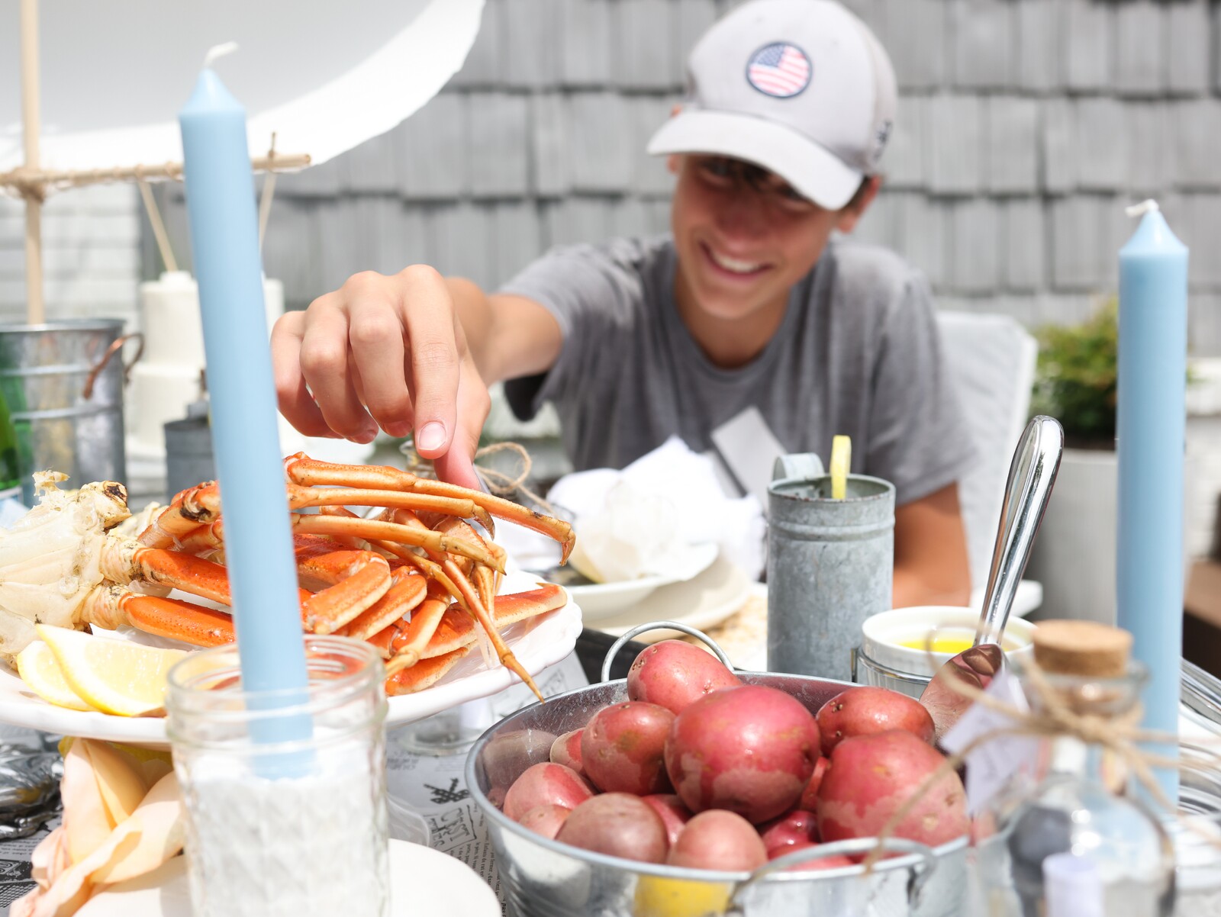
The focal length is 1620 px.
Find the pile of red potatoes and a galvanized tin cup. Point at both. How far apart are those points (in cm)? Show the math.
Pile of red potatoes: at (726, 772), depth ≈ 62.7 cm
Galvanized tin cup: at (826, 565), depth ≈ 87.6 cm
Difference across the image ≈ 9.6 cm
Depth difference = 87.6 − 62.7 = 24.9 cm
Straight-line distance = √(difference across the image² + depth difference²) = √(9.6² + 24.9²) = 26.7 cm
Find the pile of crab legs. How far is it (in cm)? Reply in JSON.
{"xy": [346, 567], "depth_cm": 80.8}
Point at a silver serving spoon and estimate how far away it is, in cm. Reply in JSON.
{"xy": [1003, 571], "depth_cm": 77.2}
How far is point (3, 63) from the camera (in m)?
1.210
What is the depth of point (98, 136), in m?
1.290
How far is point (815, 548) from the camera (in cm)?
87.3
